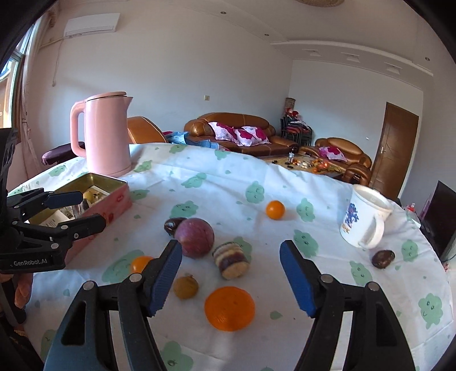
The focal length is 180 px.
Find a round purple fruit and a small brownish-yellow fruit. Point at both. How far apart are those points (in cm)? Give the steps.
Round purple fruit: pixel (194, 237), depth ≈ 19.5 cm
Small brownish-yellow fruit: pixel (186, 286), depth ≈ 15.9 cm
Offset in the image plane ≈ 4.5 cm
Depth offset = 19.5 − 15.9 = 3.6 cm
Total distance = √(offset in the image plane² + depth offset²) = √(4.5² + 3.6²) = 5.8 cm
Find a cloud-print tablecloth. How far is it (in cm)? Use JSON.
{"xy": [228, 183], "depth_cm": 41.3}
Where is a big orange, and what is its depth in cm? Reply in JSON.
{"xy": [229, 308], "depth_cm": 13.1}
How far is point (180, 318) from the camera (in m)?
0.140
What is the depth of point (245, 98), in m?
3.204
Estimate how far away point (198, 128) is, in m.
2.446
